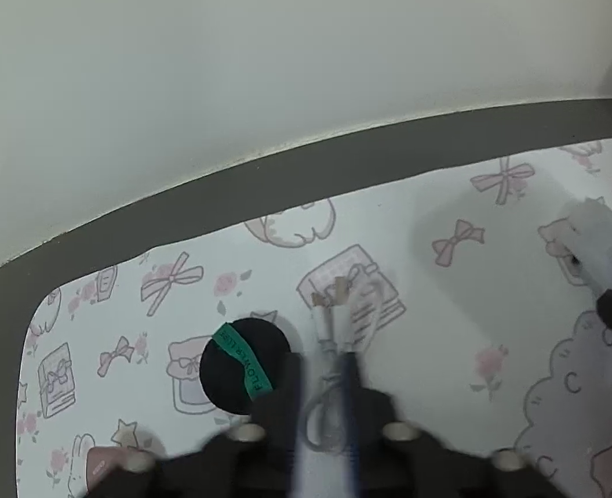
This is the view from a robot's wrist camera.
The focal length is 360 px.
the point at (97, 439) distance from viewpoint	0.14 m
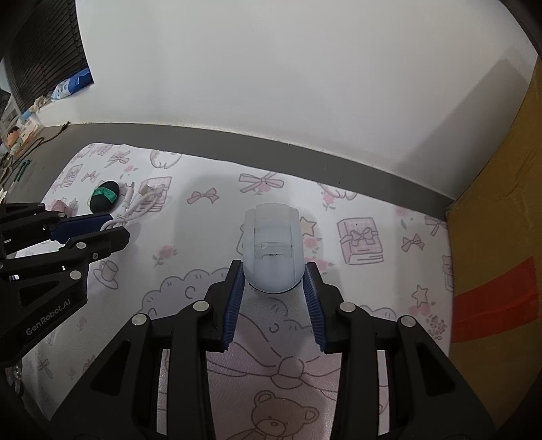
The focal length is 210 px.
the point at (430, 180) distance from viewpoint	0.19 m
